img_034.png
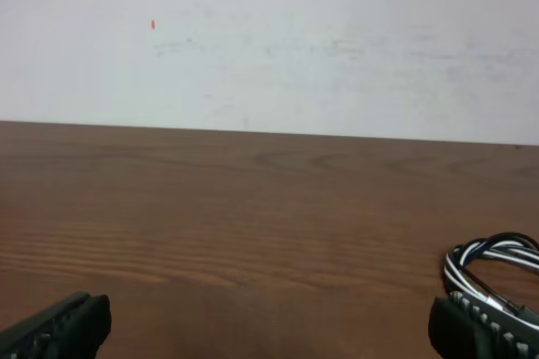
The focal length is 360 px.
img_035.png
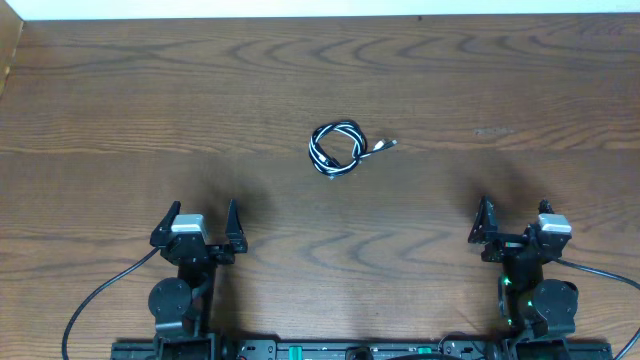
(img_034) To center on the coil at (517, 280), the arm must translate right.
